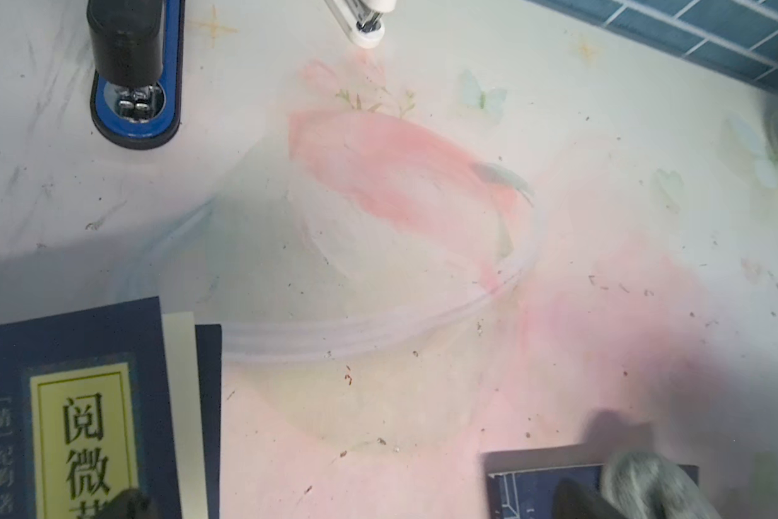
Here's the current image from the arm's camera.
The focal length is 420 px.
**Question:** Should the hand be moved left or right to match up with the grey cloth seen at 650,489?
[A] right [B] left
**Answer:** [A] right

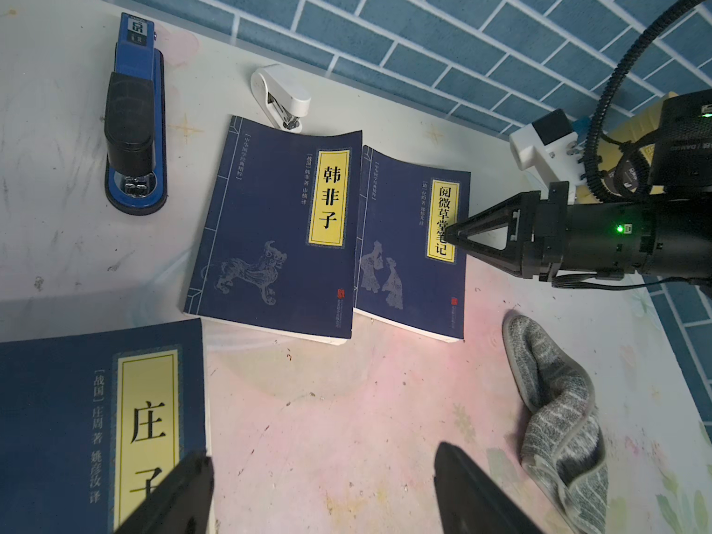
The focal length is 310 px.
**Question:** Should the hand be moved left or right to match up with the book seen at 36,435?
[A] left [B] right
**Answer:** [A] left

